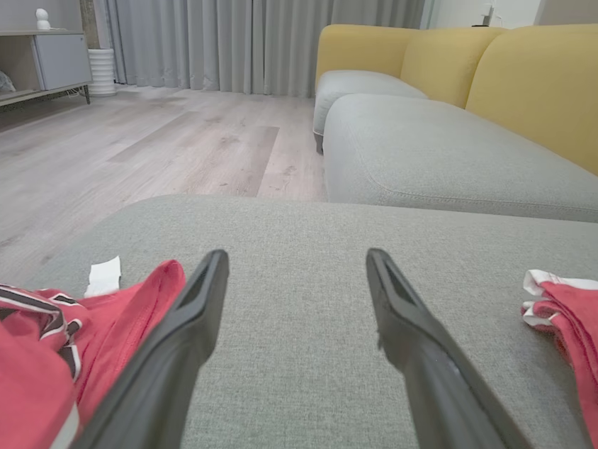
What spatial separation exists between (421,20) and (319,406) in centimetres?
391.0

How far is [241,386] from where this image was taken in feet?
0.673

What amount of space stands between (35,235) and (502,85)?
65.69 inches

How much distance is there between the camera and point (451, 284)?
11.76 inches

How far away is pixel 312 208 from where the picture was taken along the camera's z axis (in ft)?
1.466

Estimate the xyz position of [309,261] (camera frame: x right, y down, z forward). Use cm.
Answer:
(1.0, 3.4, 32.2)

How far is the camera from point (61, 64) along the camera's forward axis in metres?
2.265

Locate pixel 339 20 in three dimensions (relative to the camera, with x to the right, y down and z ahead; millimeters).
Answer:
(392, -1965, 3351)

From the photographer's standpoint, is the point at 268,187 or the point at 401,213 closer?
the point at 401,213

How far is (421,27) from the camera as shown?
3346mm

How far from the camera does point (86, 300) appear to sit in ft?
0.856

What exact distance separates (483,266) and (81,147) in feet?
6.384

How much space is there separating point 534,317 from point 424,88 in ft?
7.007

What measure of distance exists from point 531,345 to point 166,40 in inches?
158.00

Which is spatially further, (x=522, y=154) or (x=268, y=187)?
(x=268, y=187)

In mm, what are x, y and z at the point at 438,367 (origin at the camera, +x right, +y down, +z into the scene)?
(28, 28, 67)

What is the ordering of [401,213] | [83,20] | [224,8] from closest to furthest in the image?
[401,213] → [83,20] → [224,8]

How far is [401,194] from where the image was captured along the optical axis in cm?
62.1

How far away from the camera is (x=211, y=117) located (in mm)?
2536

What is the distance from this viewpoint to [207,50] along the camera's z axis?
11.411 feet

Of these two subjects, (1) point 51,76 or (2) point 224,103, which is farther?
(2) point 224,103

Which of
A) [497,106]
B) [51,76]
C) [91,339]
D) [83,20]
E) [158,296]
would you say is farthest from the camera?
[83,20]

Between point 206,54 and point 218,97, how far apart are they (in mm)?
594
